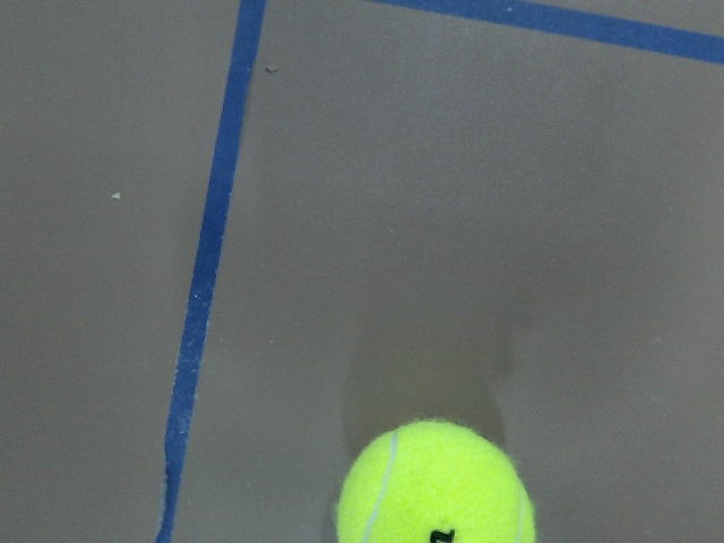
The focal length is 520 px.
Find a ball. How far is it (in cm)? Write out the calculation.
Position in the image: (431, 481)
Opposite edges: (345, 481), (520, 481)
Apparent size = 520 - 345 = 175 px
Physical size ≈ 6.1 cm
Depth = focal length · physical size / apparent size = 520 · 6.1 / 175 = 18.1 cm
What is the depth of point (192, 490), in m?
0.228
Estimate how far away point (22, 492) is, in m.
0.231
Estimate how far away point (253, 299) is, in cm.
21.9
